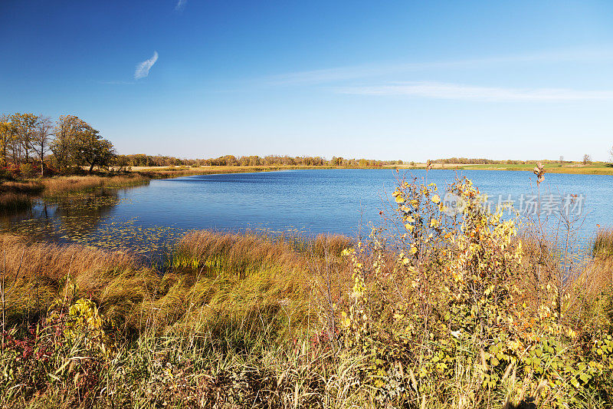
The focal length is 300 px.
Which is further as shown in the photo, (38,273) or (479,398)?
(38,273)

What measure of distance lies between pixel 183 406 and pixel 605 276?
8703 mm

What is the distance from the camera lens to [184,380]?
2605mm

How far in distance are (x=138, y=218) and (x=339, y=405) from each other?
1770cm

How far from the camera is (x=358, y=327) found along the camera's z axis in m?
3.17

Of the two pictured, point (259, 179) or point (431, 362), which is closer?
point (431, 362)

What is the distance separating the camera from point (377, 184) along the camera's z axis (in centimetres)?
4734

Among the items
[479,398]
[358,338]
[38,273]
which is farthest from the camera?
[38,273]

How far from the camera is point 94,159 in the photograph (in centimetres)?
4209

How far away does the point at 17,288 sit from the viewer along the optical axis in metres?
6.01

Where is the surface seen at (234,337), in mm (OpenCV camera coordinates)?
(-1026, 1898, 4328)

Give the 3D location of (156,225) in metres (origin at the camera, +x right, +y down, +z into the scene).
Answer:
(-7.60, 1.09, 15.34)

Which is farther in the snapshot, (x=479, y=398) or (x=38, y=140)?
(x=38, y=140)

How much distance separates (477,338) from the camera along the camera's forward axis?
9.37 feet

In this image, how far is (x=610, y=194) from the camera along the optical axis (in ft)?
94.2

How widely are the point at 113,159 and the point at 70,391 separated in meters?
50.3

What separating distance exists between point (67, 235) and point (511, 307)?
626 inches

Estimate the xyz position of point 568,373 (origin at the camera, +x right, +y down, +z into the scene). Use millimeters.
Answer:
(2396, 1544, 2768)

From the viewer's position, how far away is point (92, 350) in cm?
302

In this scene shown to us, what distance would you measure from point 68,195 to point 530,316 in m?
31.9

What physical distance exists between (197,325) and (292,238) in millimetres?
8113

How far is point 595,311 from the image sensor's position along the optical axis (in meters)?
4.55

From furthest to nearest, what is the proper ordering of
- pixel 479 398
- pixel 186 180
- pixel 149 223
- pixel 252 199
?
pixel 186 180
pixel 252 199
pixel 149 223
pixel 479 398
